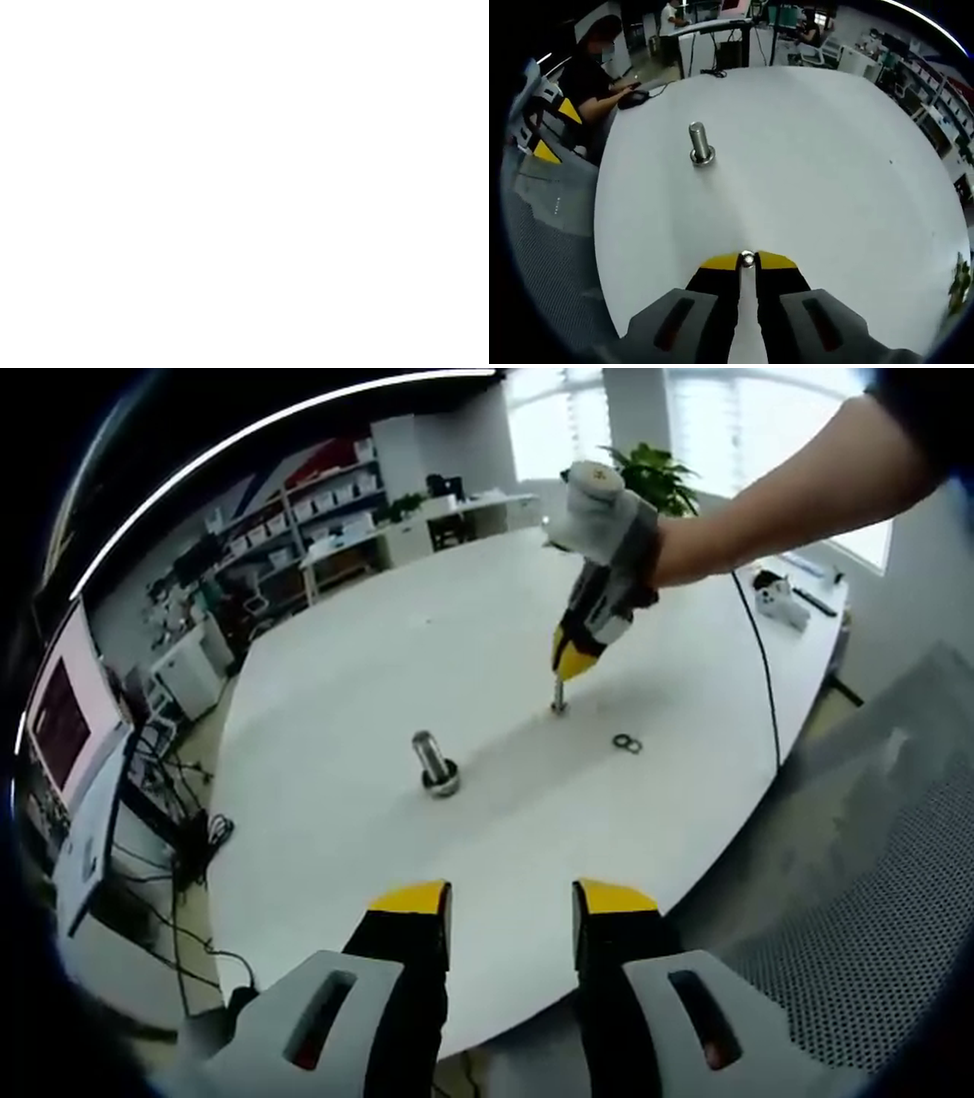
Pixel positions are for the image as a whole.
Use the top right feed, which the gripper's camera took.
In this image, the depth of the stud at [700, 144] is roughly 7.6 inches.
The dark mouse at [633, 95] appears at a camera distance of 12.7 inches.
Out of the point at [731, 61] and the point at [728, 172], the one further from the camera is the point at [731, 61].
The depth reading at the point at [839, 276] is 5.7 inches.
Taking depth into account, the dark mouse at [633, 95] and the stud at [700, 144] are 13.4 inches apart.
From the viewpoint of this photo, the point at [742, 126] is 10.8 inches away.
